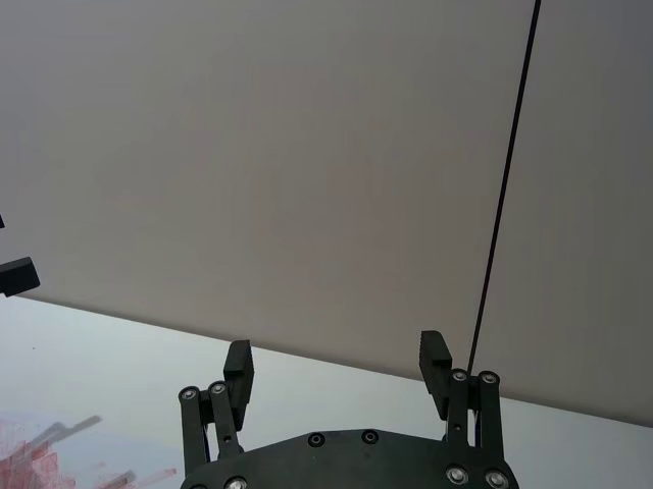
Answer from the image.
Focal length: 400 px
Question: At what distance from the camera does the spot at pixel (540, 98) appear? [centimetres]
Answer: 31 cm

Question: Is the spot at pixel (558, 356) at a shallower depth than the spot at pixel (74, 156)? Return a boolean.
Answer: True

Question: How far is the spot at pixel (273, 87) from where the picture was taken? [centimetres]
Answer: 38 cm

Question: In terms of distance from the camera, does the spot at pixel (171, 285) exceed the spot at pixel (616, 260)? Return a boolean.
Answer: True

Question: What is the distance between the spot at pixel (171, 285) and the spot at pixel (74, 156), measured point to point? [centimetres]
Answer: 20 cm

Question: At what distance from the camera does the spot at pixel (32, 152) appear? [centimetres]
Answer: 51 cm

